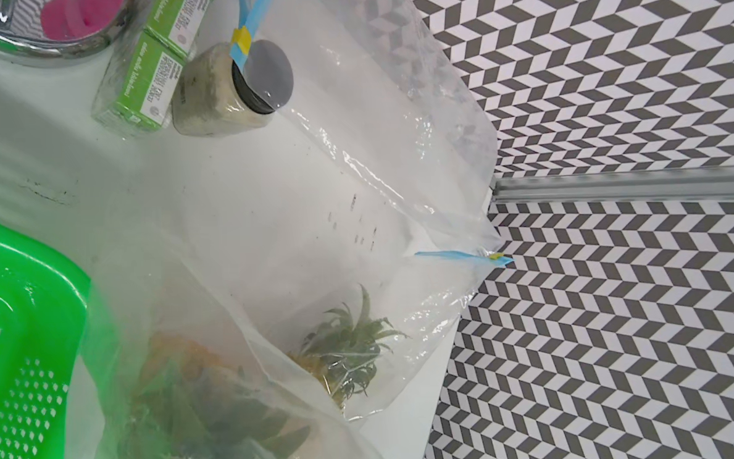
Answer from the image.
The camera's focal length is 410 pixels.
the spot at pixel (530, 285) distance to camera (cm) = 74.1
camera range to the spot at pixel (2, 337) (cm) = 25.5
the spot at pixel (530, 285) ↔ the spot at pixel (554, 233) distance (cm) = 9.0
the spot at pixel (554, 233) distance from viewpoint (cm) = 74.6
